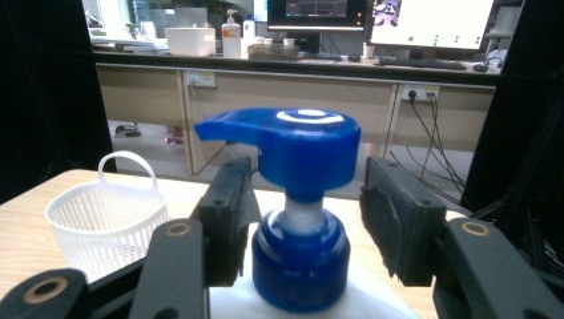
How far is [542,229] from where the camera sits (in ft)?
3.67

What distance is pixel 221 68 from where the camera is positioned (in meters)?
1.13

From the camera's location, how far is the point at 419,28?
1644mm

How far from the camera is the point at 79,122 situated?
1.31 m

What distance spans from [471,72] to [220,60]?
0.93 m

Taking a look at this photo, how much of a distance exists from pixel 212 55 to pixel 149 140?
3.810 ft

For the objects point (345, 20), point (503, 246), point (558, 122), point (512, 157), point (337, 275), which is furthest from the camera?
point (345, 20)

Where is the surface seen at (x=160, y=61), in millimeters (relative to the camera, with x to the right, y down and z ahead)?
(-484, -397, 1155)

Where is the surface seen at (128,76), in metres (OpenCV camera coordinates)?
(-0.914, -0.505, 1.721)

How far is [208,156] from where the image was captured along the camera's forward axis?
81.51 inches

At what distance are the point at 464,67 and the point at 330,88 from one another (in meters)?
0.71

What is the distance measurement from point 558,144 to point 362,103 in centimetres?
83.5

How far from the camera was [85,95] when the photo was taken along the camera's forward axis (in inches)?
48.93

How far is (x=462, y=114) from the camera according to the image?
150.7 cm

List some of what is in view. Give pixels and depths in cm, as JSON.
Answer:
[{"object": "blue cap", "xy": [299, 150], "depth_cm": 6.9}]

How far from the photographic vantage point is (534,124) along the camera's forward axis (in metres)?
1.06

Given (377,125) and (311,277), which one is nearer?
(311,277)
